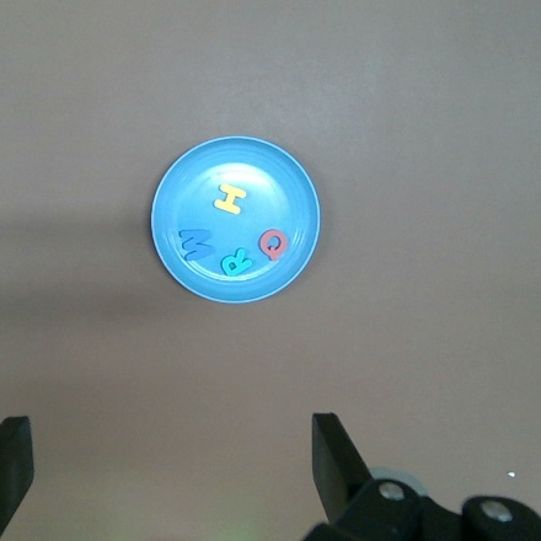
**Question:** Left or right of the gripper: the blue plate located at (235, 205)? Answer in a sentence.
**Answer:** It's right for the blue plate.

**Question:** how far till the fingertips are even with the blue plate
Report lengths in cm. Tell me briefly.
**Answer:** Roughly 41.7 cm ahead of the tips.

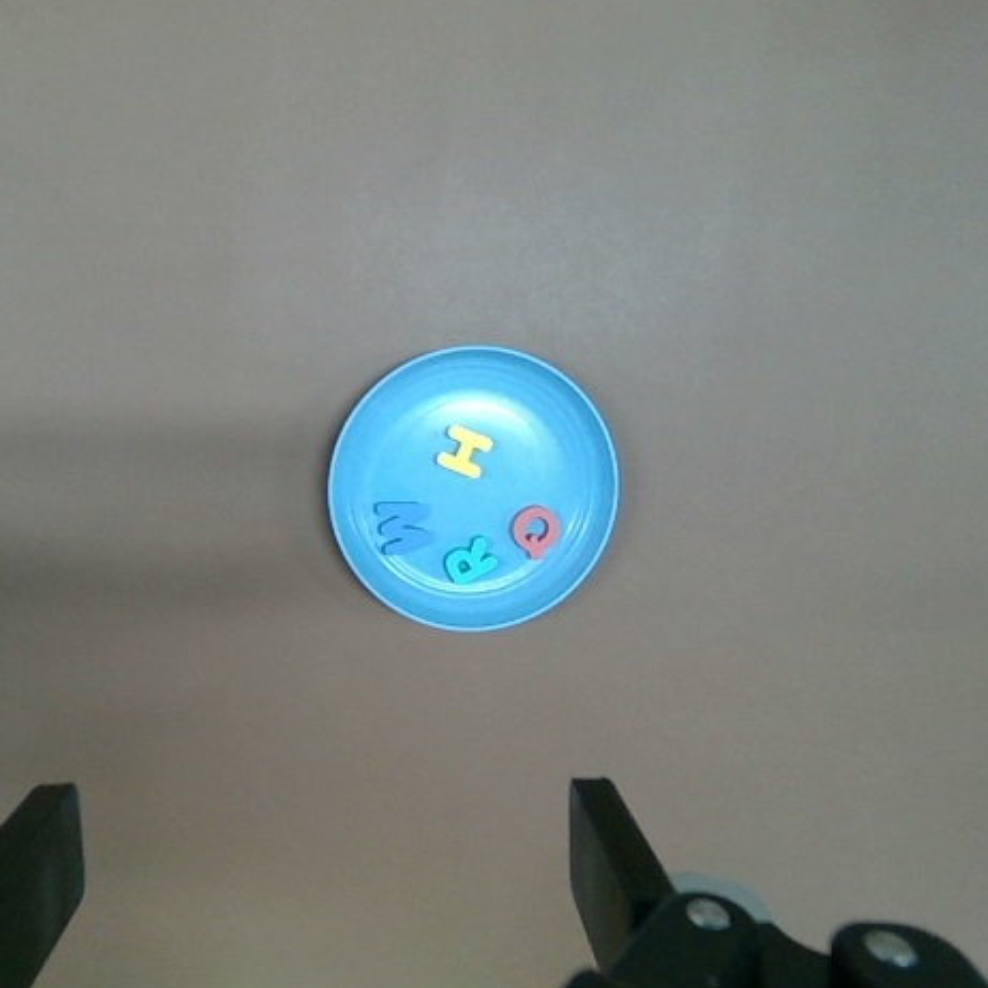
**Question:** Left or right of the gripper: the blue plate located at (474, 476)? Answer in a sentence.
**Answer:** It's right for the blue plate.

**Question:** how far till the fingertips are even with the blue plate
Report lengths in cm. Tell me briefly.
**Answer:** Roughly 41.9 cm ahead of the tips.

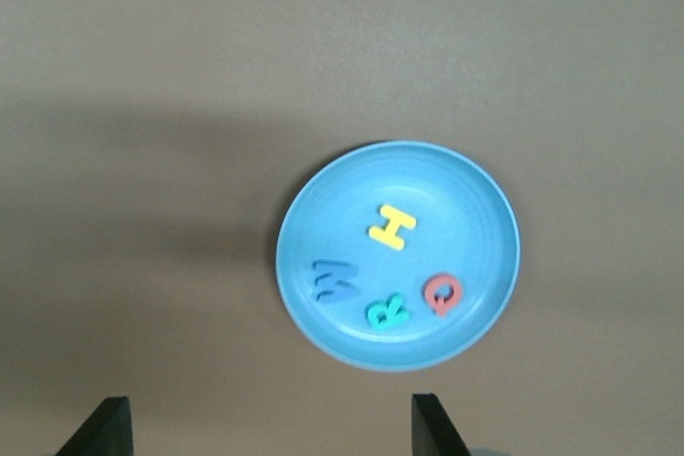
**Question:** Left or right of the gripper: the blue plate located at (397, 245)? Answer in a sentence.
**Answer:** It's right for the blue plate.

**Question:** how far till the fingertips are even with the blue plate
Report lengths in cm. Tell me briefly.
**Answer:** Roughly 23.8 cm ahead of the tips.

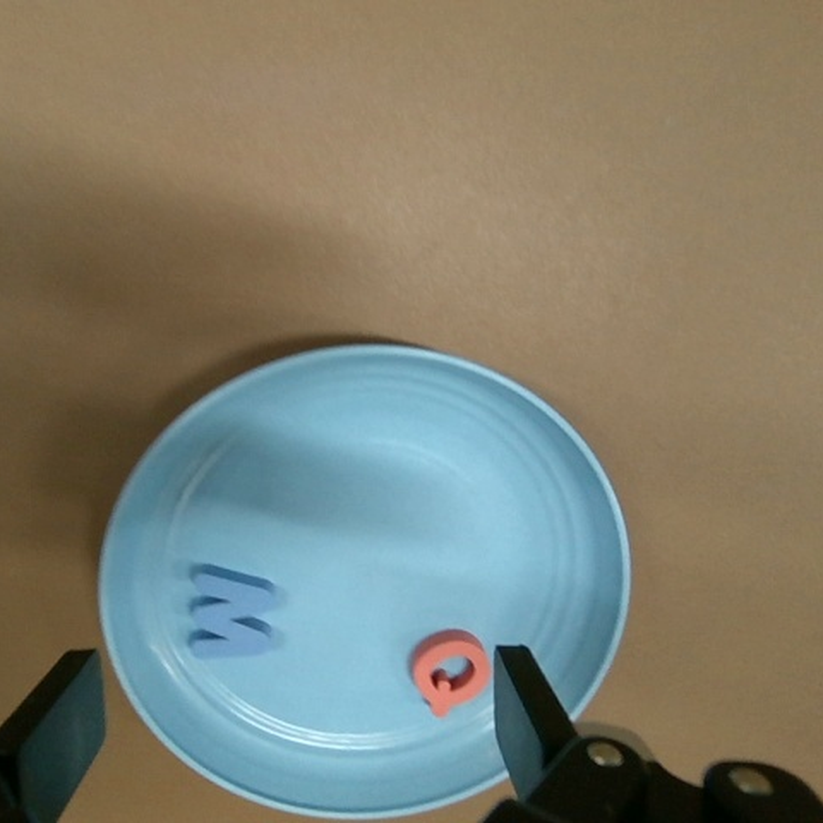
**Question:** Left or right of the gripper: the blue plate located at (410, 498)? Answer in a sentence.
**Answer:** It's right for the blue plate.

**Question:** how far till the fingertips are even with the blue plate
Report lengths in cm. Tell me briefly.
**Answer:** Roughly 9.6 cm ahead of the tips.

